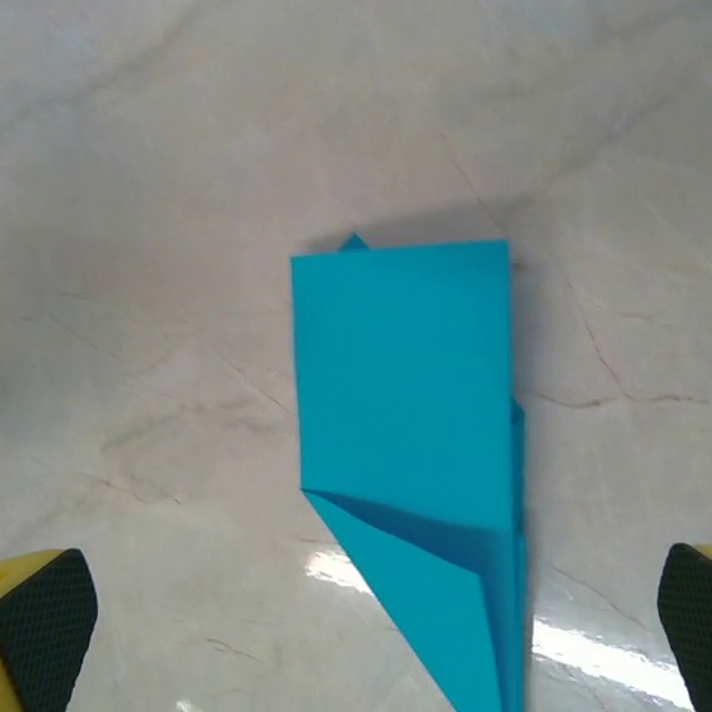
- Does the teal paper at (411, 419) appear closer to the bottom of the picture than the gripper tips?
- no
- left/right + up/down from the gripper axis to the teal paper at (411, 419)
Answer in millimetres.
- 14 mm right / 41 mm down
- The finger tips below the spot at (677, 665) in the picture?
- no
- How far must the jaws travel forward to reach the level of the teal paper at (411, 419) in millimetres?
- 113 mm
